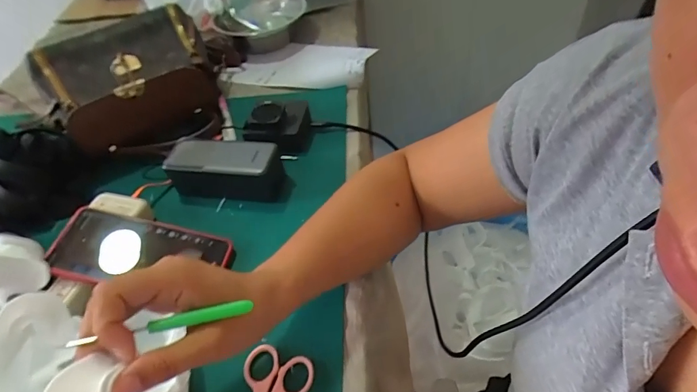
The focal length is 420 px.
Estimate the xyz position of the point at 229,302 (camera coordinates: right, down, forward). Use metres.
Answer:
(-0.077, 0.068, 0.271)

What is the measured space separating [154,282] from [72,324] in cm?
19.8

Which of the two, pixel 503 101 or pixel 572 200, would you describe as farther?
pixel 503 101

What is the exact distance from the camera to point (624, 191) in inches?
9.59

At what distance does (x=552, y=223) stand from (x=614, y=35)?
126 mm

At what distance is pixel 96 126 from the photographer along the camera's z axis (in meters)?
0.521

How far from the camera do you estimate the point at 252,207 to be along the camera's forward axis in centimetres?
49.9

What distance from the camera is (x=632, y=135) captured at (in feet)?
0.801

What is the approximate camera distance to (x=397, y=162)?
1.459 feet

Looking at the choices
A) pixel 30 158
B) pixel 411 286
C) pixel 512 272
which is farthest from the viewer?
pixel 512 272

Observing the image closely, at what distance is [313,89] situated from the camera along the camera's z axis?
0.641 meters

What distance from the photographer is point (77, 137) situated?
1.690 ft

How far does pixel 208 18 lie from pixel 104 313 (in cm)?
63.3

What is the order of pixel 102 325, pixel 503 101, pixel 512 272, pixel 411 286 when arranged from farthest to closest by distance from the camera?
pixel 512 272, pixel 411 286, pixel 503 101, pixel 102 325

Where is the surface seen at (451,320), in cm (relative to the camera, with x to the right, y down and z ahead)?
(20.1, 24.2, 82.3)

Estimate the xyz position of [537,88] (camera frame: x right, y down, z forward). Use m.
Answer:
(0.134, -0.077, 0.301)

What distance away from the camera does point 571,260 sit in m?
0.275

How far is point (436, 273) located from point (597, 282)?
2.202 feet

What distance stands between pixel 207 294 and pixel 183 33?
48.2cm

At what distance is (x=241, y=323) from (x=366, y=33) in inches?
32.34

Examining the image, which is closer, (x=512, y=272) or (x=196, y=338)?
(x=196, y=338)

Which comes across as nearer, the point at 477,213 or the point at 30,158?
the point at 477,213

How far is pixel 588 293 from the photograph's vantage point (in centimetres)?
25.6
